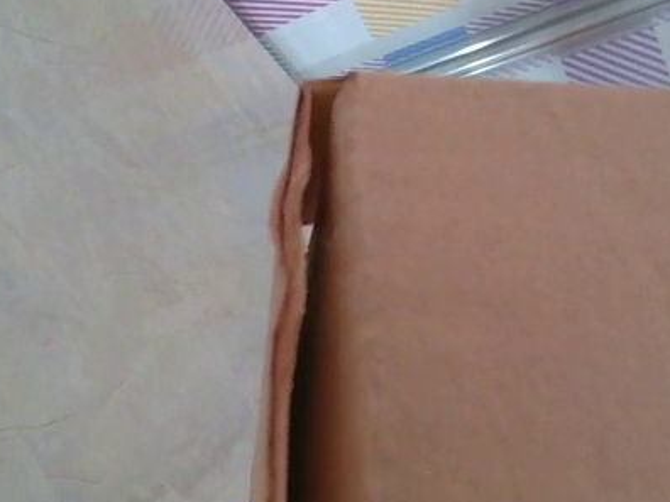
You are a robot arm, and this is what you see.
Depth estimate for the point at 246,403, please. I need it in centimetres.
About 34.8 centimetres.
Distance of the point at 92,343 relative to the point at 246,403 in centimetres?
roughly 12.8 centimetres
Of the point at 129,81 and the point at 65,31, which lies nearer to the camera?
The point at 65,31 is the nearer one.
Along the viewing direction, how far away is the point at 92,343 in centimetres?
It's about 23.6 centimetres away.
